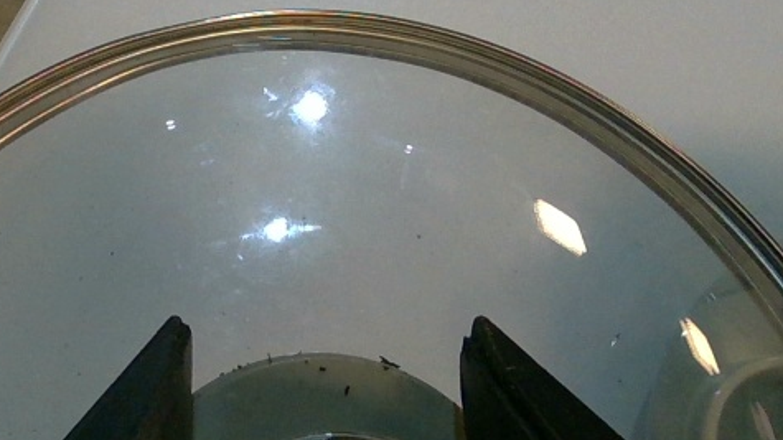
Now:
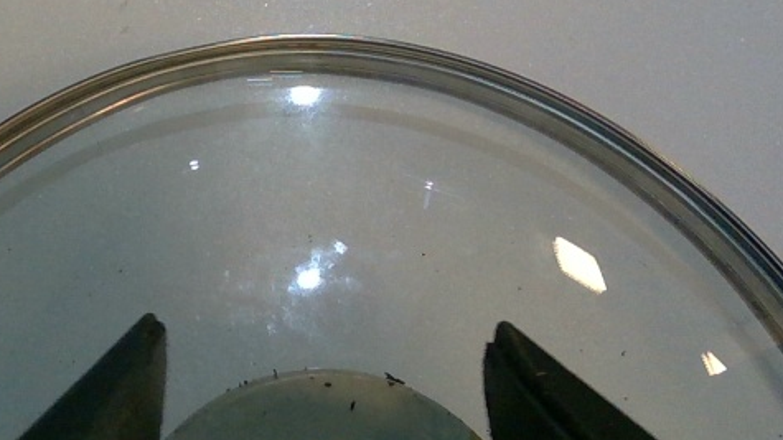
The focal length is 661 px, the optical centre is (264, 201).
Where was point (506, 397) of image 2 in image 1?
on the gripper
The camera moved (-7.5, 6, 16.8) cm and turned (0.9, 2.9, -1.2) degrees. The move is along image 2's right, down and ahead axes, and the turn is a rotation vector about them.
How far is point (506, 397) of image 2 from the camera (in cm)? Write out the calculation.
Match in image 1: it moves with the camera, so can't triangulate
Estimated depth ≈ 8.9 cm
